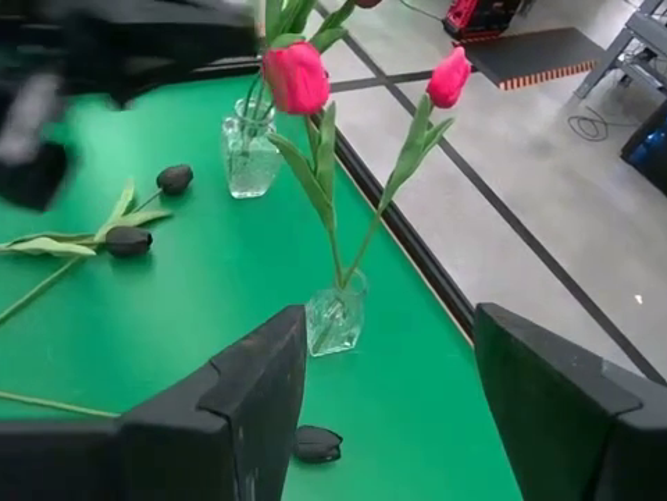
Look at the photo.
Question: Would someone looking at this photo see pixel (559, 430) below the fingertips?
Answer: Yes.

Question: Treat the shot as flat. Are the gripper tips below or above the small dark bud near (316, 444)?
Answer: Above.

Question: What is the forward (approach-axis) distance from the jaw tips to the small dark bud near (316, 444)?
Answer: 23.7 cm.

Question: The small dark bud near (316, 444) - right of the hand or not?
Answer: No.

